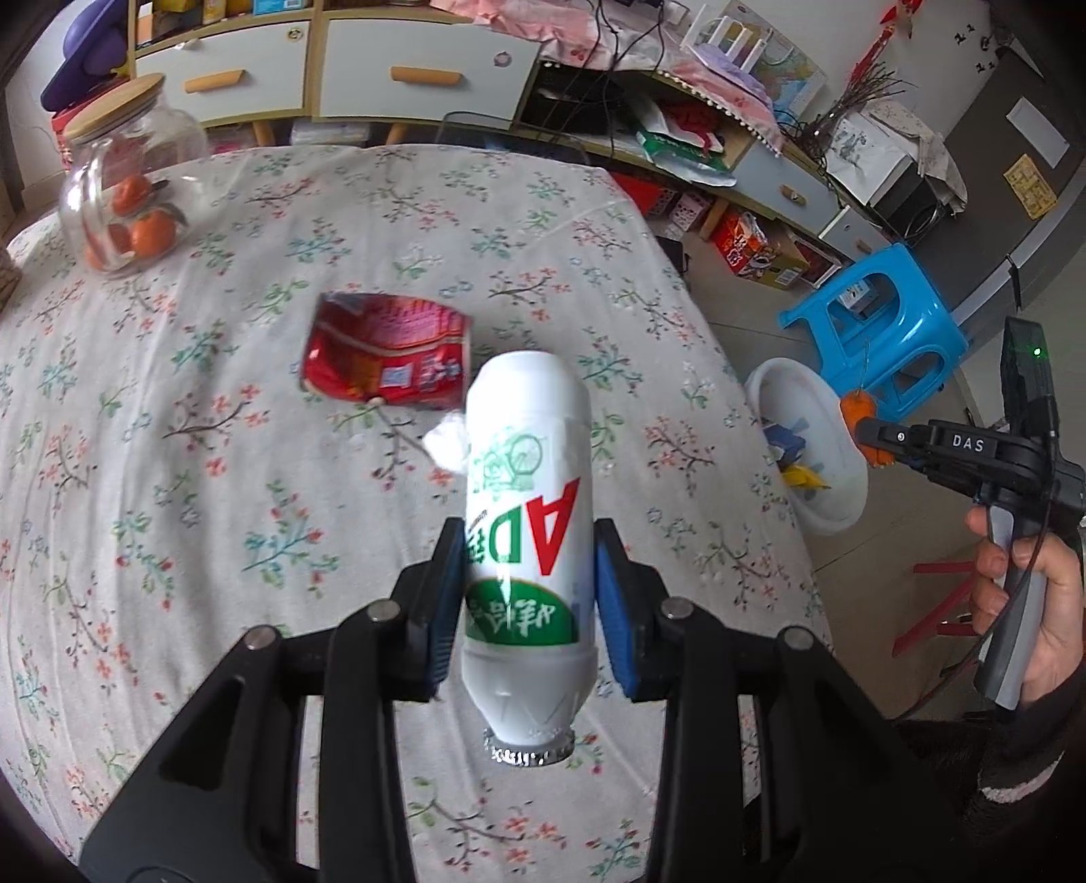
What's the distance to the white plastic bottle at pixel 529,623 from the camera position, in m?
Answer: 0.092
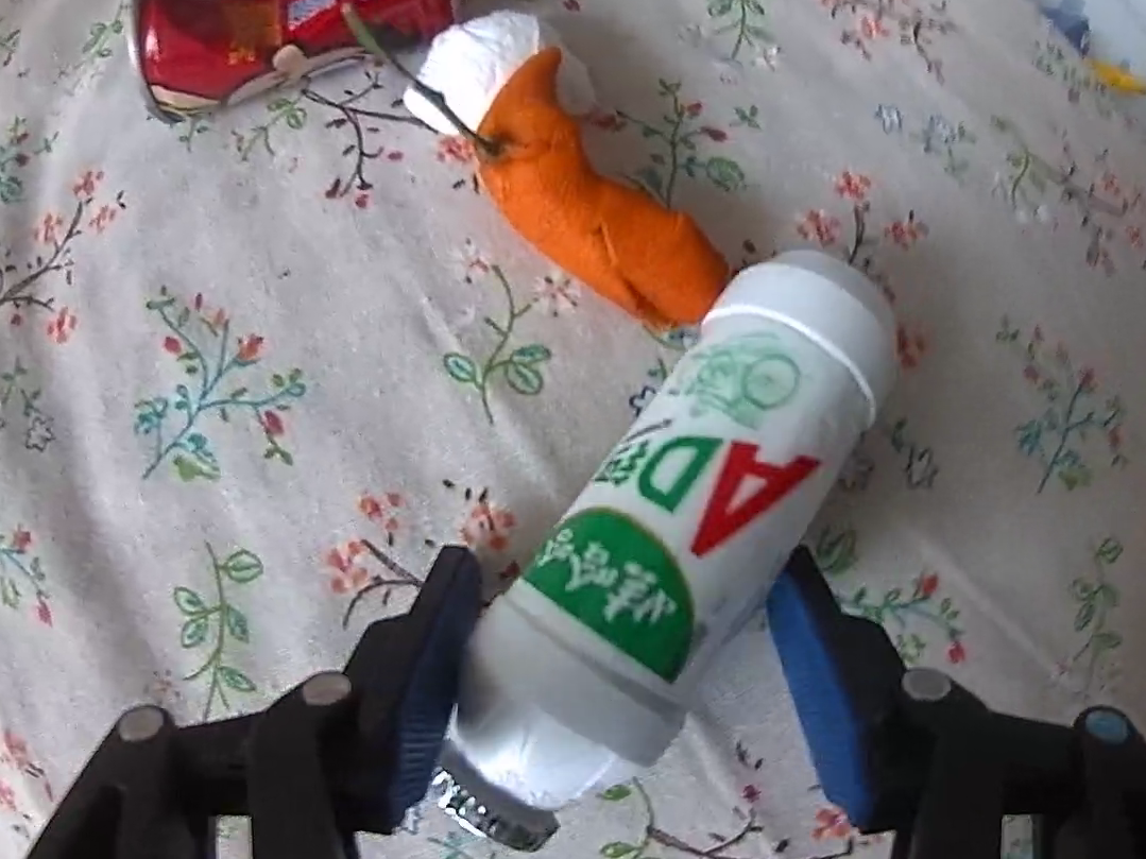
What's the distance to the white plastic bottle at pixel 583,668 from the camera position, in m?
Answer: 0.086
